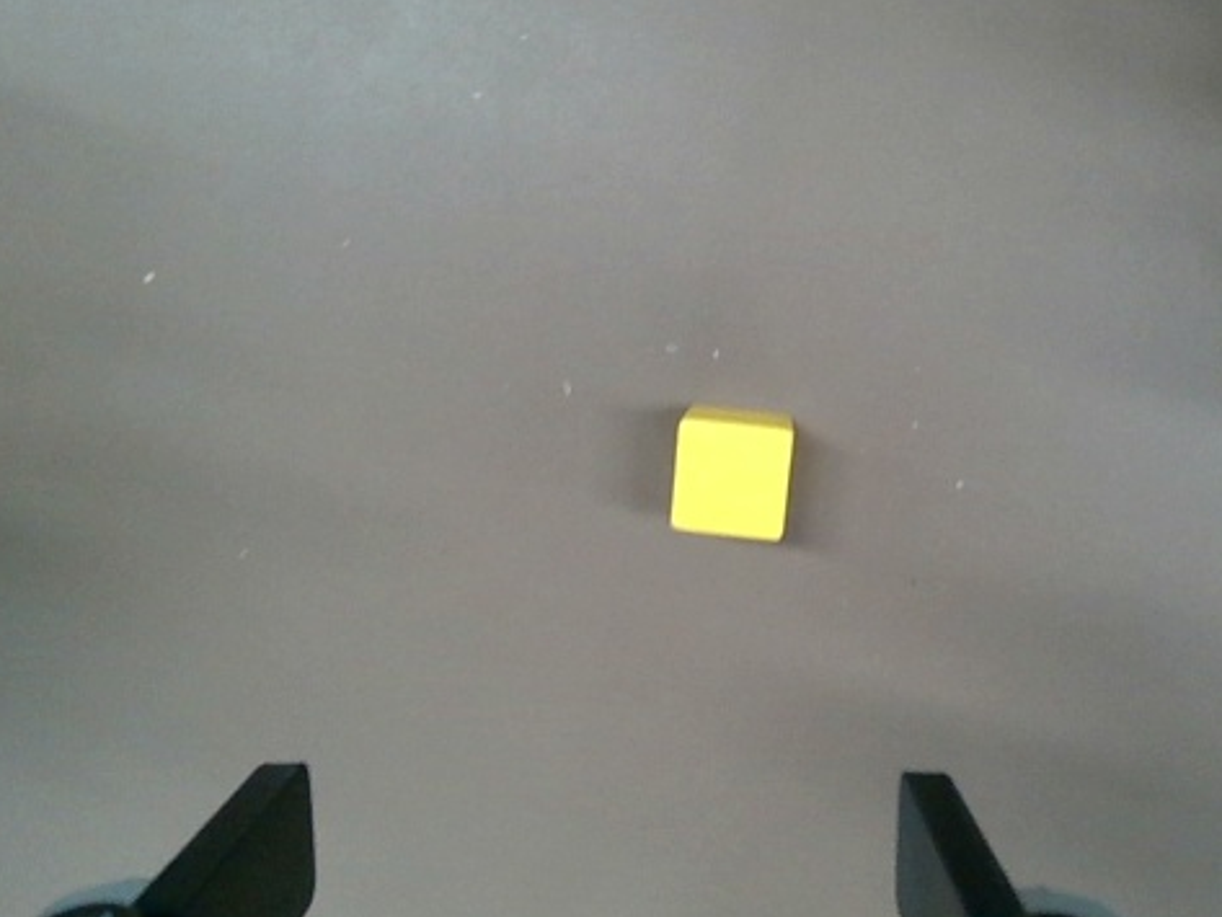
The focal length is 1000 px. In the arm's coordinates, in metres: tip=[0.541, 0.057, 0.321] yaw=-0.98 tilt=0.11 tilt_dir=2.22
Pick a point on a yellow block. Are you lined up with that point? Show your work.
Yellow block: pixel (735, 453)
Spot straight below the gripper: (719, 490)
Offset right in the image: about 0.007 m
Offset up in the image: about 0.016 m
Image right, in the arm's axes = (cos(yaw), sin(yaw)) = (cos(-0.98), sin(-0.98)) = (0.557, -0.830)
Image up, in the arm's axes = (-sin(yaw), cos(yaw)) = (0.830, 0.557)
Move = offset right * image right + offset up * image up = 0.007 * (0.557, -0.830) + 0.016 * (0.830, 0.557) = (0.017, 0.003) m
New position = tip + move = (0.541, 0.057) + (0.017, 0.003) = (0.558, 0.060) m
Length of the move = sqrt(0.017^2 + 0.003^2) = 0.017 m
Lined up (within 0.02 m)? 0.017 < 0.02, so yes
